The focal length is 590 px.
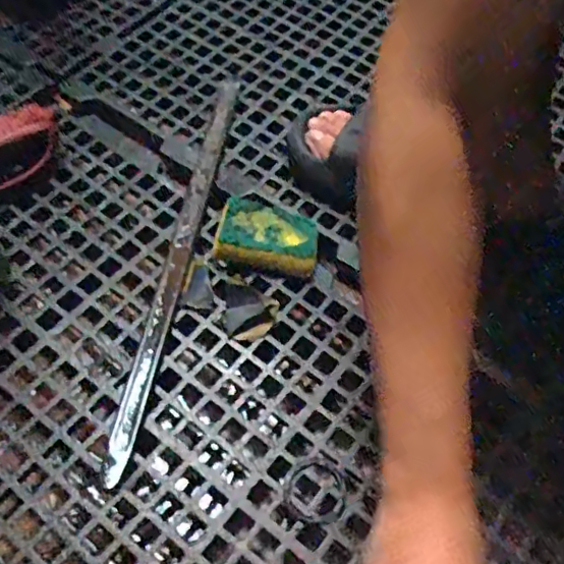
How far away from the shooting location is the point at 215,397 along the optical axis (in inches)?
20.16

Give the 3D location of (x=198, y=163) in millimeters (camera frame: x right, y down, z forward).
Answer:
(-90, -128, 644)

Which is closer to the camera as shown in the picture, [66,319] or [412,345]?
[412,345]

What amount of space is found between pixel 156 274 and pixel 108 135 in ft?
0.631

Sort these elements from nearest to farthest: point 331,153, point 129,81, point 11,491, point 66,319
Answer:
point 11,491, point 66,319, point 331,153, point 129,81

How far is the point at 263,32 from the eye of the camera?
77.9cm

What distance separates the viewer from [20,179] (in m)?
0.604

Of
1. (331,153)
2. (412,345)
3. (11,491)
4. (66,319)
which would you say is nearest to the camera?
(412,345)

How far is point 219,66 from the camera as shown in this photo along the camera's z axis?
0.730 m

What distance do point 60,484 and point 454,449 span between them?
311 millimetres

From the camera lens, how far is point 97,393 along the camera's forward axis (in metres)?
0.511

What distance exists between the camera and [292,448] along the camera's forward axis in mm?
489

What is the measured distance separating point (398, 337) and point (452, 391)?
46mm

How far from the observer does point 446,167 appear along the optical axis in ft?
1.179

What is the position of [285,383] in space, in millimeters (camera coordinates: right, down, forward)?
(3, 89, 519)

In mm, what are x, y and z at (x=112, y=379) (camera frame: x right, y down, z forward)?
(-147, 85, 518)

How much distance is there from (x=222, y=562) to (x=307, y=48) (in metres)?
0.605

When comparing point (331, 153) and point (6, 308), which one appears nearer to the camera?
point (6, 308)

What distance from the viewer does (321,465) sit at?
48.2 centimetres

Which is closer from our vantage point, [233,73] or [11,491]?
[11,491]

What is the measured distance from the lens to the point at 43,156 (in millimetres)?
608

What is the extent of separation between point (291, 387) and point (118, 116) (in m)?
0.382

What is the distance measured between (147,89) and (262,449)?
453 millimetres
